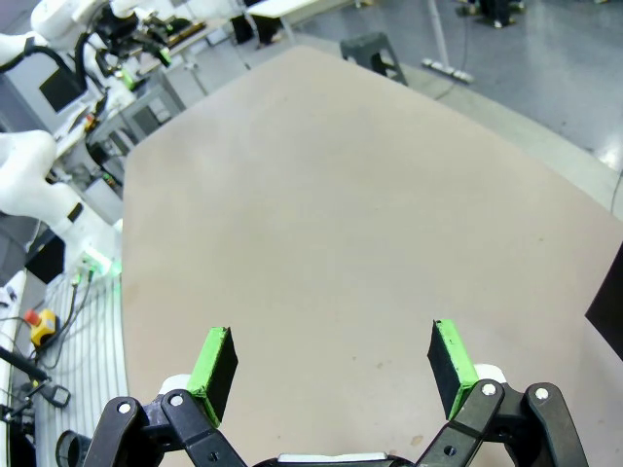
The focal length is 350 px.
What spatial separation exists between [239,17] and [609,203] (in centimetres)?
515.7

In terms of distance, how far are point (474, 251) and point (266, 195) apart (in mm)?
313

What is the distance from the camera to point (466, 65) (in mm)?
2212

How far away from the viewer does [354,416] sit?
0.942ft

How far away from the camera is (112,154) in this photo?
2065 mm

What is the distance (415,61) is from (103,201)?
258.6cm

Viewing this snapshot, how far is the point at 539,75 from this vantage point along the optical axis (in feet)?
6.14

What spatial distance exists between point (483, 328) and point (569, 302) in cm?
9.2

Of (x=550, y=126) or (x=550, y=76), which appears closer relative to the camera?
(x=550, y=126)

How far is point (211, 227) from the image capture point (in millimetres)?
534

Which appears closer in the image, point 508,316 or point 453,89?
point 508,316

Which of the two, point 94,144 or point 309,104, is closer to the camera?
point 309,104

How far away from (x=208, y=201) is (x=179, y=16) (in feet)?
19.95

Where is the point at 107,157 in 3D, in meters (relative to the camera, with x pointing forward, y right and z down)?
(2.018, -1.336, -0.552)

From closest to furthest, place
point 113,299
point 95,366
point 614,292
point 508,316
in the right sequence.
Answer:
1. point 614,292
2. point 508,316
3. point 95,366
4. point 113,299

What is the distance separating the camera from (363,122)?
1.823 ft

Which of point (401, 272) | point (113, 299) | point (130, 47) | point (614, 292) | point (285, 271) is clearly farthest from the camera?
point (113, 299)

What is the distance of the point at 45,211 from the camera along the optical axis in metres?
0.68

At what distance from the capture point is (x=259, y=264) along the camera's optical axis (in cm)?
44.7

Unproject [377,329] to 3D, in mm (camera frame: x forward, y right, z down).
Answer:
(333, 64, 85)

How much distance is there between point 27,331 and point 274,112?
89.8 centimetres

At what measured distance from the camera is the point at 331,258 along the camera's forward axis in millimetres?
409

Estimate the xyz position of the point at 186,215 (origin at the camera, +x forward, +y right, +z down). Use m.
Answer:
(0.584, -0.215, -0.044)
